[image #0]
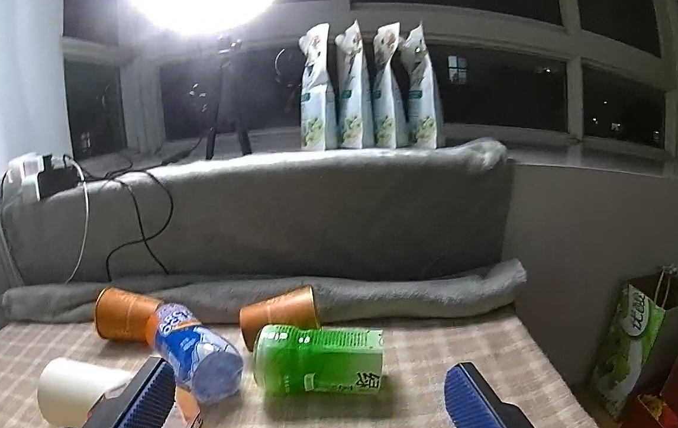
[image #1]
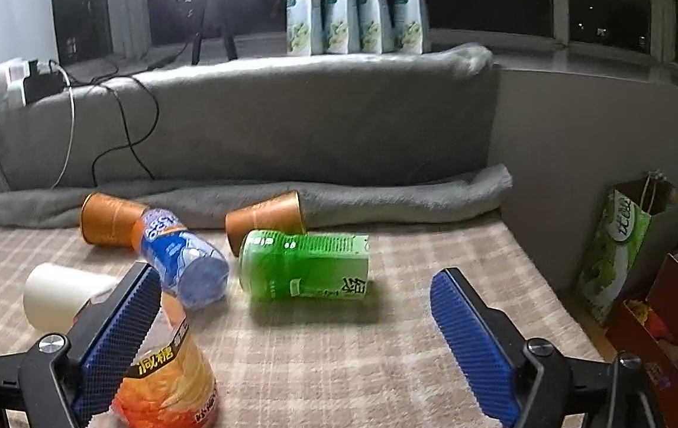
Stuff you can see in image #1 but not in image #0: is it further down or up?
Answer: Down
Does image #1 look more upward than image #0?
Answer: No
